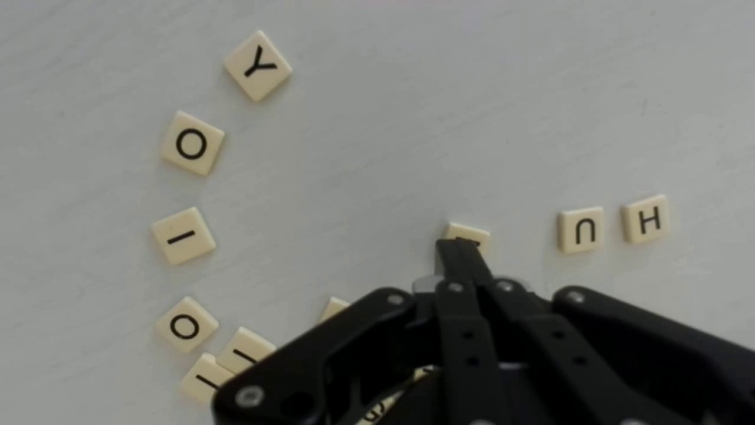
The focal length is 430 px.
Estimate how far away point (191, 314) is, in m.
0.180
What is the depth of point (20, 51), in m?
0.152
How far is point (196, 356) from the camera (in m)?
0.186
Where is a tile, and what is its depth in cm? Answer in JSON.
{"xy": [258, 66], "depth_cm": 15.9}
